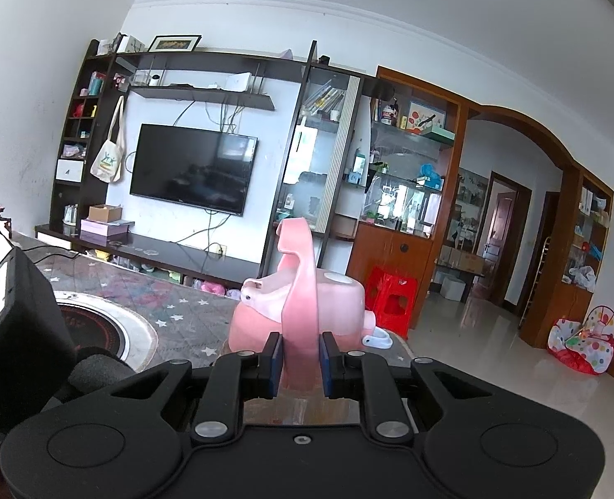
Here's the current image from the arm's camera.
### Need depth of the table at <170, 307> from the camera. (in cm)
54.0cm

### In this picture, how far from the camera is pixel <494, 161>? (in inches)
156.3in

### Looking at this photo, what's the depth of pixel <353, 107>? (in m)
2.023m

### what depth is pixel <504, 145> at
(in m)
3.854m

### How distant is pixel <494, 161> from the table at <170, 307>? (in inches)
191.3in

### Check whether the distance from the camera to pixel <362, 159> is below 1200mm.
No

